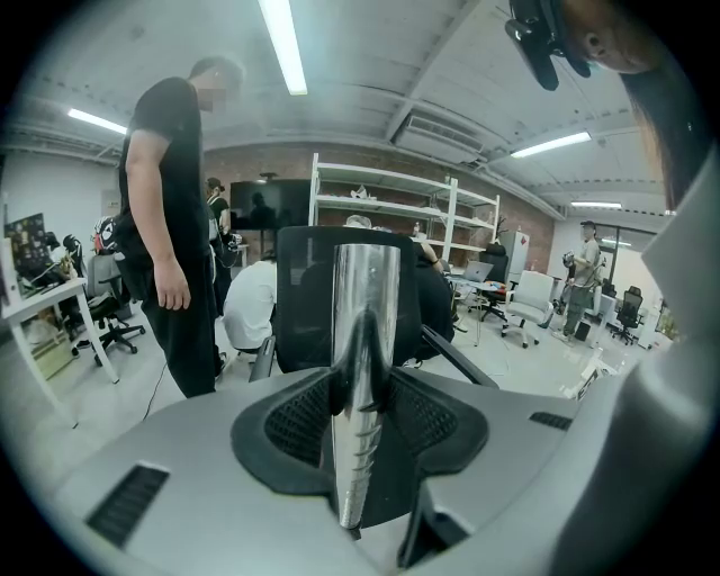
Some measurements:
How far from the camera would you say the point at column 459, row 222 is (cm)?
Around 269.5cm.
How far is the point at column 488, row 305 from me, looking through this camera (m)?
Its depth is about 2.485m.
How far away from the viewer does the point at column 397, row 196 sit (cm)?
Roughly 274.7cm from the viewpoint.
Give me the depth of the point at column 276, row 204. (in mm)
Somewhere near 2158mm.
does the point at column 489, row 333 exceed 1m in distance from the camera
Yes.
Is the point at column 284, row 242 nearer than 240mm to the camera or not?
No.
